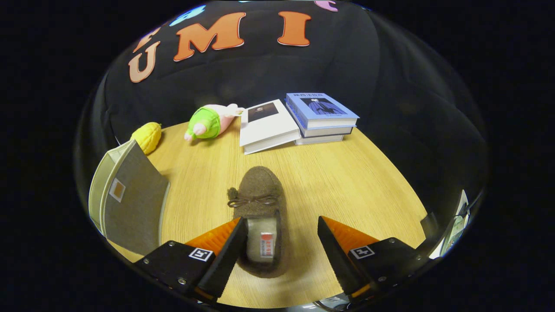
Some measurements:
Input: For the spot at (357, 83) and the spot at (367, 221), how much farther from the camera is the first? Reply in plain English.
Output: Looks like 40.5 cm.
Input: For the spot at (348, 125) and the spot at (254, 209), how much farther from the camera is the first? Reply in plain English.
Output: Looks like 18.4 cm.
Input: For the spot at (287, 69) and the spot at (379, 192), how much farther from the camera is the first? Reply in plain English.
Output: Looks like 26.8 cm.
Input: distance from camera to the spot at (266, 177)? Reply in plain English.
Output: About 24.2 cm from the camera.
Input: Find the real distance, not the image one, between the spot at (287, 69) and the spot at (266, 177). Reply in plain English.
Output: They're about 61.2 cm apart.
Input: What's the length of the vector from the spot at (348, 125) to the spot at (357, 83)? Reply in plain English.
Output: Looks like 54.8 cm.
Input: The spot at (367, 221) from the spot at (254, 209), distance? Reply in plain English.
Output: It comes to 21.9 cm.
